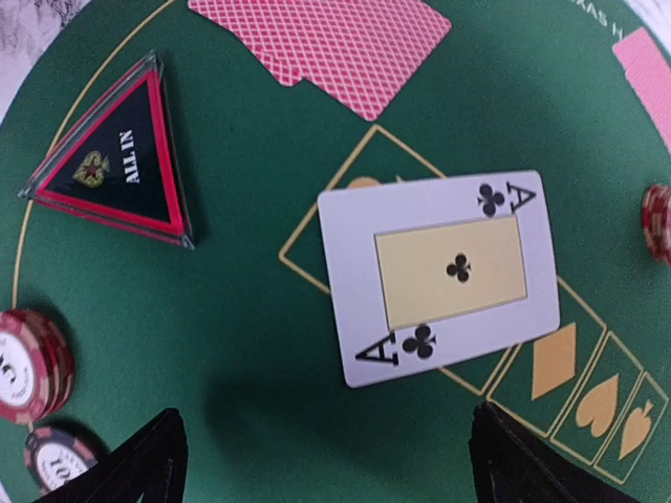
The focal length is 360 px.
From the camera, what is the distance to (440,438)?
11.4cm

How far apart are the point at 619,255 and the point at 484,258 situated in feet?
0.26

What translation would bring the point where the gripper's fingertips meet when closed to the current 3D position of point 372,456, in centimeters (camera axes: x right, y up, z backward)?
(1.5, -2.0, -1.7)

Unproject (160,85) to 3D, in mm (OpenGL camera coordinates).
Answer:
(-56, 55, -104)

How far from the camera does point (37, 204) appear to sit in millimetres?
101

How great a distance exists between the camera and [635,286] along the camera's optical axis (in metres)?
0.13

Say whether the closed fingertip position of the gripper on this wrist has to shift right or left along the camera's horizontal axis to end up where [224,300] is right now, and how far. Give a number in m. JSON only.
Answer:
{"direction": "left", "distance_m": 0.033}

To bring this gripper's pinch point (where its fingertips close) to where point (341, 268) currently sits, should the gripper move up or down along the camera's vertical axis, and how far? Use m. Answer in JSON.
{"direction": "up", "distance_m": 0.046}

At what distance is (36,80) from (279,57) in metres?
0.10

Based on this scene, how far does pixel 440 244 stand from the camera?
117 mm

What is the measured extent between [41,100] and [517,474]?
197 millimetres

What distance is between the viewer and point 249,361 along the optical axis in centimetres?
10.8

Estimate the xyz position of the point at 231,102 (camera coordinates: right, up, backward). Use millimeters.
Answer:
(-32, 49, -111)

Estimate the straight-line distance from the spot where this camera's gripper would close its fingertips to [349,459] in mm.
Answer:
27

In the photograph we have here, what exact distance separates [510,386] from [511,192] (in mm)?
73

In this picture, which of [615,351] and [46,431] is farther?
[615,351]

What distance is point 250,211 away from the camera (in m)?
0.11

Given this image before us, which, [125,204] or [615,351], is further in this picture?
[615,351]

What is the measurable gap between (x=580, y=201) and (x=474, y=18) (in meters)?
0.09

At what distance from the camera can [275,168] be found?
4.41 inches

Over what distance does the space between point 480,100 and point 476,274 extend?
0.218ft

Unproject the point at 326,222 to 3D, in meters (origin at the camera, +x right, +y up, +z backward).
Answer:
(0.000, 0.008, -0.112)

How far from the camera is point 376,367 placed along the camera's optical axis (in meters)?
0.11

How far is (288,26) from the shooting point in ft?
0.38
